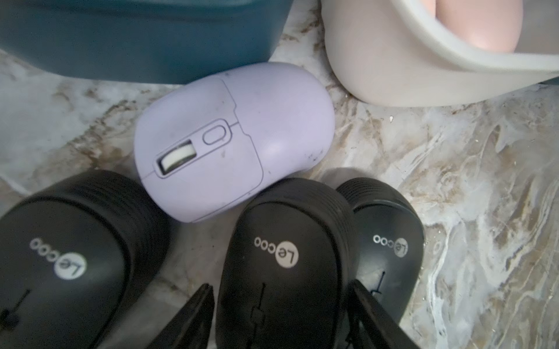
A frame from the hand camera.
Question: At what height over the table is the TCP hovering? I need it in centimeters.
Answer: 2.2 centimetres.

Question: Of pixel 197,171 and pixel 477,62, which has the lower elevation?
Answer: Pixel 197,171.

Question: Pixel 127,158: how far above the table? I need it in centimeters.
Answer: 0.0 centimetres.

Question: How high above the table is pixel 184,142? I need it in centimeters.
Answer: 3.2 centimetres.

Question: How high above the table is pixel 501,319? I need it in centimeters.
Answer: 0.0 centimetres.

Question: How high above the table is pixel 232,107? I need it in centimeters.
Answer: 3.8 centimetres.

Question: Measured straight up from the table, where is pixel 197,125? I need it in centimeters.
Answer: 3.5 centimetres.

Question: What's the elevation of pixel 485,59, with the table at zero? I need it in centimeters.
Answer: 6.6 centimetres.

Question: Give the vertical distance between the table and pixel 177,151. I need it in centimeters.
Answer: 3.1 centimetres.

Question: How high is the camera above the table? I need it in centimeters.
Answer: 11.9 centimetres.

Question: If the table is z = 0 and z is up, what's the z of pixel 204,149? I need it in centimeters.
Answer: 3.4 centimetres.

